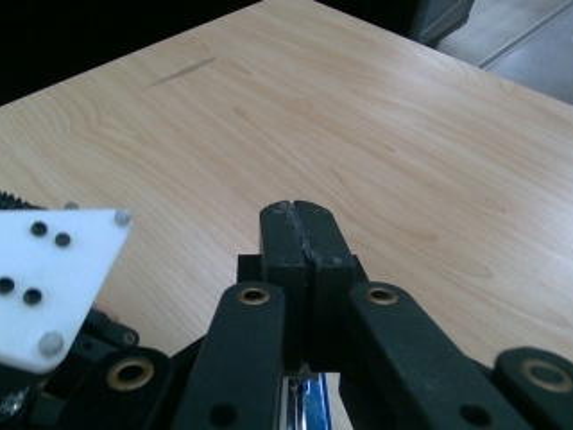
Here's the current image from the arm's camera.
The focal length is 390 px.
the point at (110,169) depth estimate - 31.3 cm
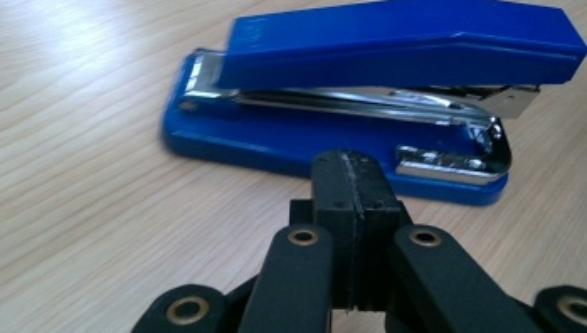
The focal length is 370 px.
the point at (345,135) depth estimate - 13.6 cm
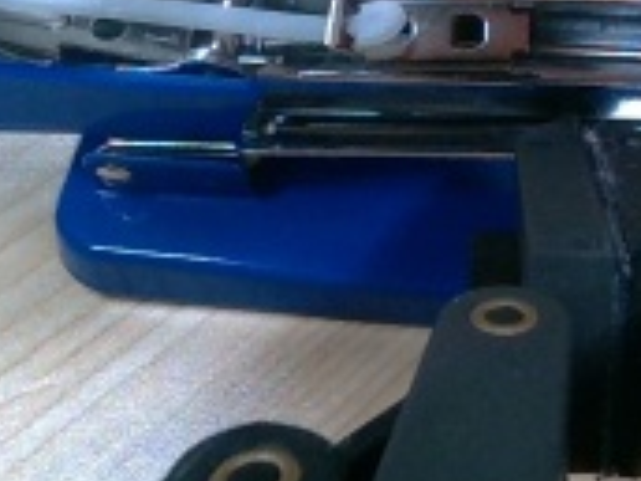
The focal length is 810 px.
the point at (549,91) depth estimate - 9.5 cm
